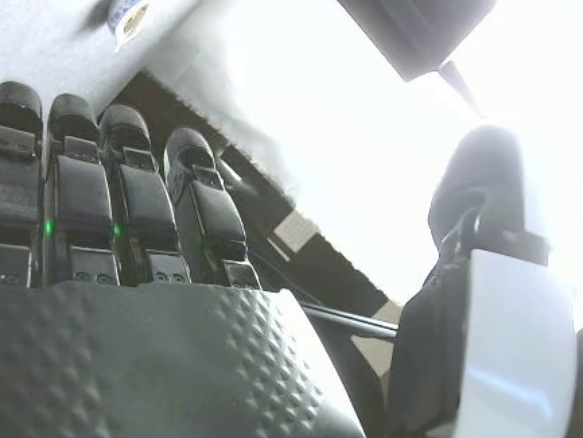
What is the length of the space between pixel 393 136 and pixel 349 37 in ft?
0.530

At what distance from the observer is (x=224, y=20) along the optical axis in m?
0.678

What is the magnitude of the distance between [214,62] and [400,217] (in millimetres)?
378

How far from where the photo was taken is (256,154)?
715 mm

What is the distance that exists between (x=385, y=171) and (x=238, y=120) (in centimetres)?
24.6

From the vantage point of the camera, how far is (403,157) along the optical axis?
74.3 cm

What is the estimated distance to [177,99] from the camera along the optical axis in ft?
2.241

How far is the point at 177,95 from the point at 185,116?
0.032 m

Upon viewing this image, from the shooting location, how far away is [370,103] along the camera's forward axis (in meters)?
0.721

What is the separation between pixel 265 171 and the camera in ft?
2.362

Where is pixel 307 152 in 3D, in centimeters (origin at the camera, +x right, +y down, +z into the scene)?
(2.4, -10.2, 72.4)

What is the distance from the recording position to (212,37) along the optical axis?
26.69 inches

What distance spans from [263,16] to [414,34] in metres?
0.391

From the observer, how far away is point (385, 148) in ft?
2.418

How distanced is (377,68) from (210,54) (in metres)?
0.250

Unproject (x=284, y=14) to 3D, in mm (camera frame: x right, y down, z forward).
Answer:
(-11, -295, 686)

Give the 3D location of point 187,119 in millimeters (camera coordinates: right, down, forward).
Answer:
(-157, -150, 690)

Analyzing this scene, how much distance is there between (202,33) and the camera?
67.4cm
